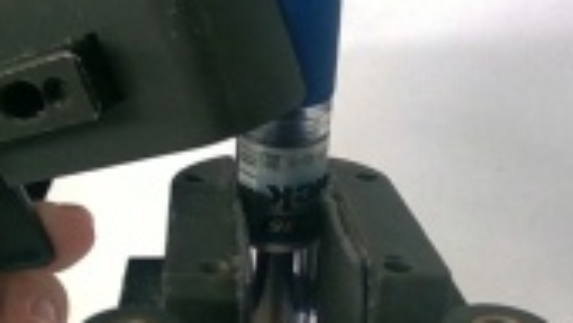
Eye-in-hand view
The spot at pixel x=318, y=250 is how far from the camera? 3.8 inches
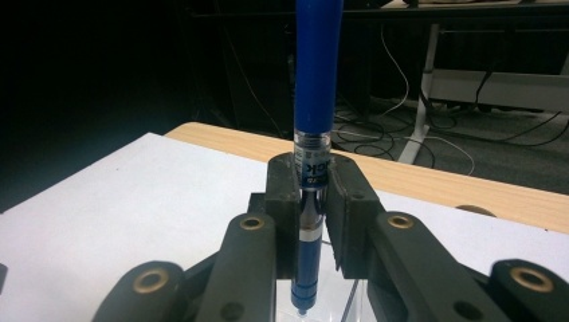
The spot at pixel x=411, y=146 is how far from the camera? 60.5 inches
